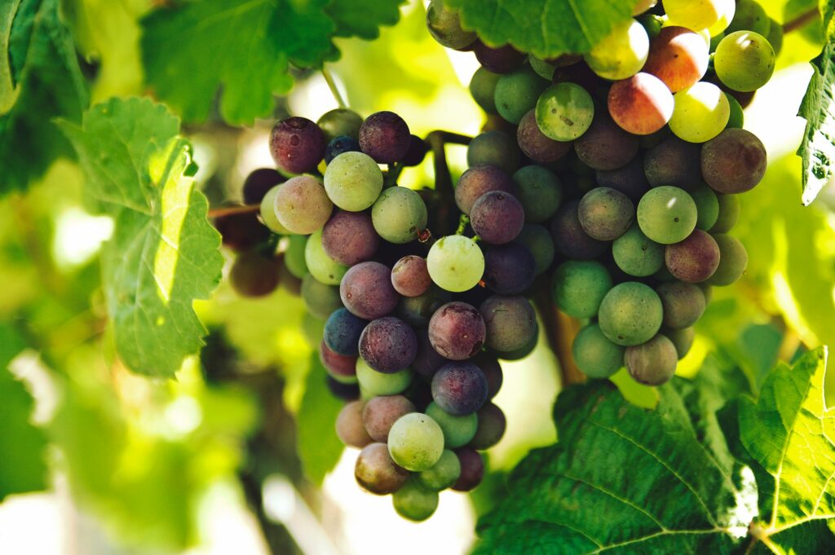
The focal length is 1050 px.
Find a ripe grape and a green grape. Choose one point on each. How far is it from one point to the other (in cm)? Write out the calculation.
Ripe grape: pixel (640, 103), depth ≈ 21.9 cm
Green grape: pixel (630, 314), depth ≈ 23.6 cm
Offset across the image ≈ 4.5 cm
Depth offset = 23.6 − 21.9 = 1.7 cm
Straight-line distance = √(offset across the image² + depth offset²) = √(4.5² + 1.7²) = 4.8 cm
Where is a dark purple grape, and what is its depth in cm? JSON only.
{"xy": [457, 331], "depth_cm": 22.8}
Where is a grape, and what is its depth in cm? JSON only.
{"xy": [678, 58], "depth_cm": 22.2}
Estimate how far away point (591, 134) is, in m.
0.229
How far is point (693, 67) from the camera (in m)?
0.223
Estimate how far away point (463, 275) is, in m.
0.226
